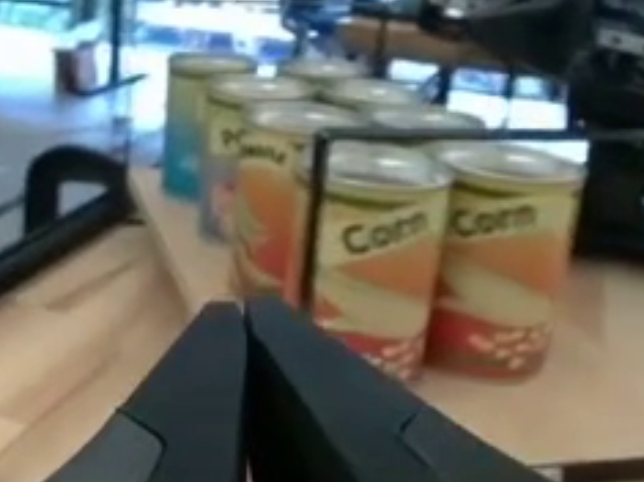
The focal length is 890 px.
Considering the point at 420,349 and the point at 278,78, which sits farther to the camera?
the point at 278,78

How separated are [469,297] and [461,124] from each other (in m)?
0.108

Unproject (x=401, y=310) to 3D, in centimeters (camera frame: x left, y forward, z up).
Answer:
(-3.2, 39.2, -2.9)

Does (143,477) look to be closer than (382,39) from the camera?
Yes

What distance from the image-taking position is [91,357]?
19.39 inches

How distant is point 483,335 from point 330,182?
0.357 feet

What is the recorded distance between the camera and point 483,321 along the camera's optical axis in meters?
0.424

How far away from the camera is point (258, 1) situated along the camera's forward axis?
4160 millimetres

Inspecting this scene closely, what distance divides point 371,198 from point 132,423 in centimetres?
30.4

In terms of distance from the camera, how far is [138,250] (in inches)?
25.44

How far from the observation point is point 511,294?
41.9cm

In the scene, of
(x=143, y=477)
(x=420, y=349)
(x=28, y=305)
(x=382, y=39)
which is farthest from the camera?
(x=382, y=39)

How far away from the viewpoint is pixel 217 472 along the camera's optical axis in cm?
6.5

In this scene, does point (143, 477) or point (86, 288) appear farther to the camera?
point (86, 288)

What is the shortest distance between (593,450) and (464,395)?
55 millimetres

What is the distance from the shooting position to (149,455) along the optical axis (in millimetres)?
66

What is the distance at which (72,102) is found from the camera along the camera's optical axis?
4170 mm

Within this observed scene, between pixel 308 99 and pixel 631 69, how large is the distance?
20.0cm

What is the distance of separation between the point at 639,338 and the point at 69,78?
3.880 m

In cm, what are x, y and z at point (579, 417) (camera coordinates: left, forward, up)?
(-10.8, 41.7, -7.6)

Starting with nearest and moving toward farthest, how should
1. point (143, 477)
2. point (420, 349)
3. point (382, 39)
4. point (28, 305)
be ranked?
1. point (143, 477)
2. point (420, 349)
3. point (28, 305)
4. point (382, 39)

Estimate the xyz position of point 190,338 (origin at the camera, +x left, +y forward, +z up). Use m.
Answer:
(0.014, 0.093, -0.010)

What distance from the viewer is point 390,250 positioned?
0.380 m
